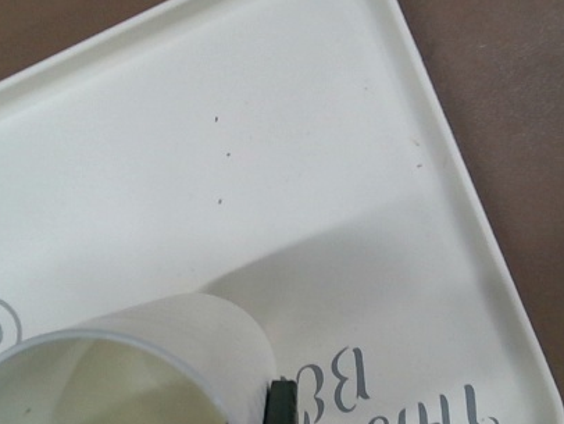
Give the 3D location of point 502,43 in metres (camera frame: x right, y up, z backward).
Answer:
(0.083, 0.063, -0.199)

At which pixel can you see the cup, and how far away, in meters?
(92, 420), 0.169 meters

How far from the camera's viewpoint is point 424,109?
198mm

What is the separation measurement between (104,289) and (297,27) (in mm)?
130

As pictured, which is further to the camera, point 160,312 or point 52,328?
point 52,328

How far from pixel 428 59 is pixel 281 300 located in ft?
0.357

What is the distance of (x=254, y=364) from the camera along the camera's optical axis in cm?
15.6

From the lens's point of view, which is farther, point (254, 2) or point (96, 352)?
point (254, 2)

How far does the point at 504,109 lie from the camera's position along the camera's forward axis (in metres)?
0.199

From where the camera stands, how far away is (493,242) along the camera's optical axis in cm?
19.3

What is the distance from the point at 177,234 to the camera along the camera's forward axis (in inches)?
8.50

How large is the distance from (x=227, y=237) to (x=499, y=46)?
4.99 inches

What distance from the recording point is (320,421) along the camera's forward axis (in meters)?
0.210

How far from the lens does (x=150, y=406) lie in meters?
0.191

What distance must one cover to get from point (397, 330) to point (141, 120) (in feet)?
0.427

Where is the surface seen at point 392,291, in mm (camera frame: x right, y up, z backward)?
(42, -30, -205)

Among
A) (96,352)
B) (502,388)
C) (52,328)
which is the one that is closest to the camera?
(96,352)

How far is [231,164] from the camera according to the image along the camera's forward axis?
212mm
